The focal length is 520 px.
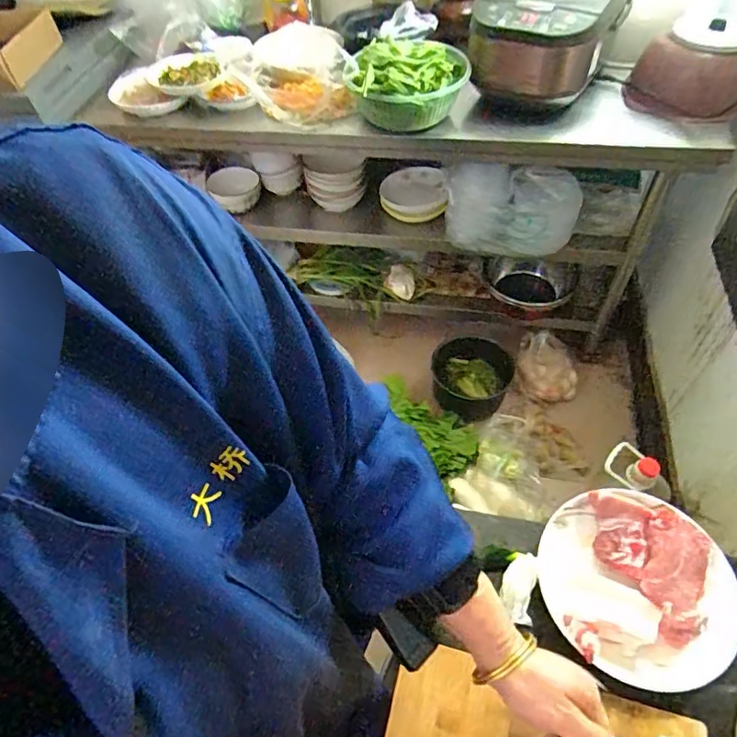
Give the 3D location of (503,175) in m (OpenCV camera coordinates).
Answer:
(0.324, -0.465, 1.239)

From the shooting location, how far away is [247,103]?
125.3 centimetres

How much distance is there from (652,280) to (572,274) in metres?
0.23

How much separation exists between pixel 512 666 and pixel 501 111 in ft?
3.86

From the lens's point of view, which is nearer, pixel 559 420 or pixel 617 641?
pixel 617 641

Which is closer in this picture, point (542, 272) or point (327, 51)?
point (327, 51)

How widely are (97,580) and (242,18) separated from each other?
156.8 centimetres

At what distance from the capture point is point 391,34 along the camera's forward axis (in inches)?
47.39

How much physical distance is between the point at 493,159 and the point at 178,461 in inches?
45.66

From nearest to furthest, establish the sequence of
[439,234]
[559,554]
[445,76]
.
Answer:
[559,554]
[445,76]
[439,234]

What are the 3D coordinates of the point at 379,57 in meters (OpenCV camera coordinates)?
(0.024, -0.642, 1.063)

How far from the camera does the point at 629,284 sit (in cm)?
156.3

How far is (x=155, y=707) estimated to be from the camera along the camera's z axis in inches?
9.04

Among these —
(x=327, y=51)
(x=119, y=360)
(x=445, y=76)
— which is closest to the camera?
(x=119, y=360)

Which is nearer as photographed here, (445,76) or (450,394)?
(445,76)

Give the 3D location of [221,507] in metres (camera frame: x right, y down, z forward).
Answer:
(-0.076, 0.073, 0.268)

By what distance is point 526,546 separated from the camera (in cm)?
60.4

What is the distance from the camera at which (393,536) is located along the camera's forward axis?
15.51 inches

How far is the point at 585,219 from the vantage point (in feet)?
4.76

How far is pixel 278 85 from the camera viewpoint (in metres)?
1.23

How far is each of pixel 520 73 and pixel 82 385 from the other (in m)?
1.16

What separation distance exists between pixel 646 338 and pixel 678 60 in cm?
76.2

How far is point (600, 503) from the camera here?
59.3 cm
